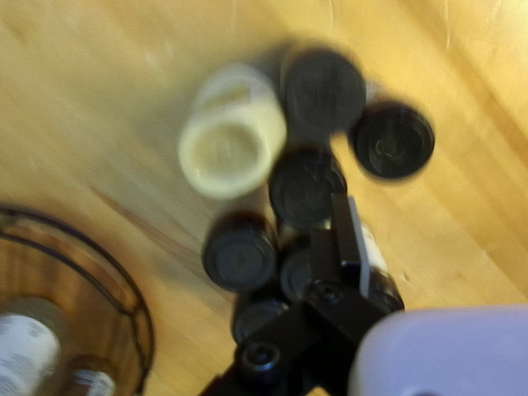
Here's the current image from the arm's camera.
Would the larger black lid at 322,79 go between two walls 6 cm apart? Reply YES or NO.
YES
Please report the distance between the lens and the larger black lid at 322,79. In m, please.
0.213 m
